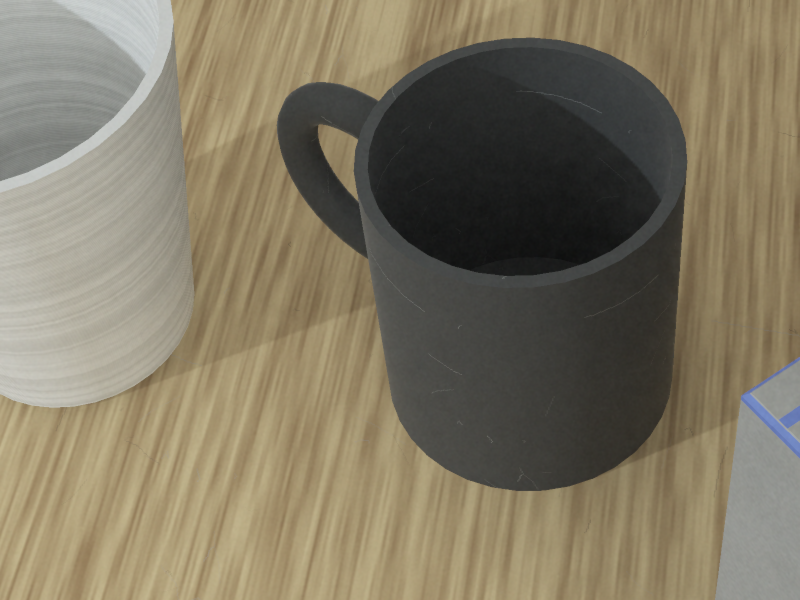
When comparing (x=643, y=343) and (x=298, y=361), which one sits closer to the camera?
(x=643, y=343)

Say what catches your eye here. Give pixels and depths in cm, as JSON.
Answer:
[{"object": "mug", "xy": [511, 204], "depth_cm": 42.0}]

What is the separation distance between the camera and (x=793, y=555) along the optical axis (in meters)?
0.21

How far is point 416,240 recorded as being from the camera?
411 millimetres

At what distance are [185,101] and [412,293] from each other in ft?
0.52

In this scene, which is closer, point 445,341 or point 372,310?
point 445,341

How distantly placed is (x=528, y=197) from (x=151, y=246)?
3.69 inches

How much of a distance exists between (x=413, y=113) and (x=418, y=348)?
0.174 feet

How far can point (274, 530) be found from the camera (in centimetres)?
40.0

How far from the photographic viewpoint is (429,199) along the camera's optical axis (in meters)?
0.41

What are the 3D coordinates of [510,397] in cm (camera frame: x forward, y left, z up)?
(36.8, -2.4, -2.1)

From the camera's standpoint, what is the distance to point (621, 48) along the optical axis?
1.587 feet

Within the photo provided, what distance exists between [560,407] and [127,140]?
0.360 feet

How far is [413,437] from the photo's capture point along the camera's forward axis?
0.41 metres

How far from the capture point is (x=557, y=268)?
1.422 ft

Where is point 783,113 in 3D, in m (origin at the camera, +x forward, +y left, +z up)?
(0.464, -0.105, 0.051)

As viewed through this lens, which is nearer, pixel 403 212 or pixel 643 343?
pixel 643 343

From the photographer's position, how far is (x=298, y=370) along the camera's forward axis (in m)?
0.43
